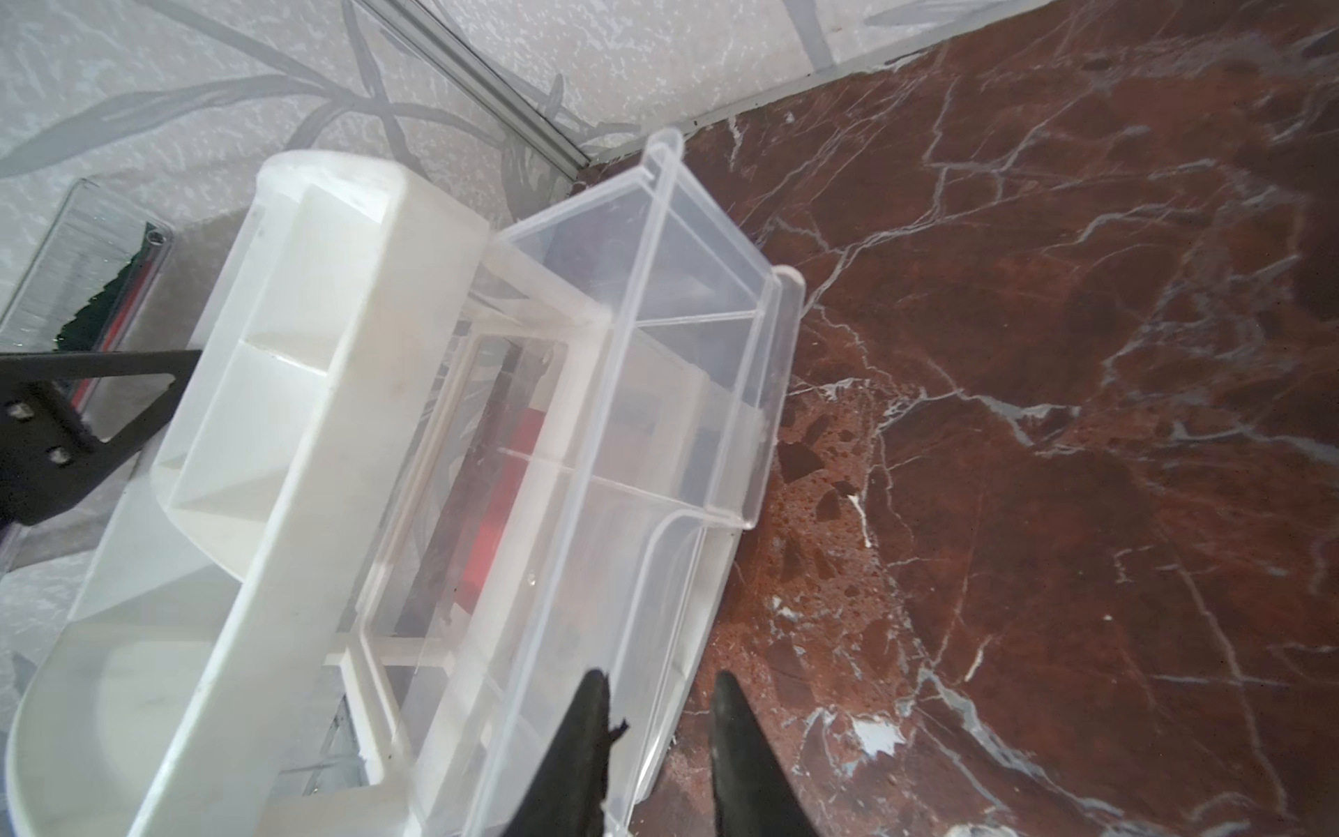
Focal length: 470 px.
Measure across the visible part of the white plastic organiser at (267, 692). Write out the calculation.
Real size ≈ 28.3 cm
Opposite edges: (176, 415), (708, 627)
Apparent size = √((708 − 176)² + (627 − 415)²) = 573 px
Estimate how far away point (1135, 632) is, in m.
0.168
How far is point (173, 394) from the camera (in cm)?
23.3
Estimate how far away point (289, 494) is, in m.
0.143
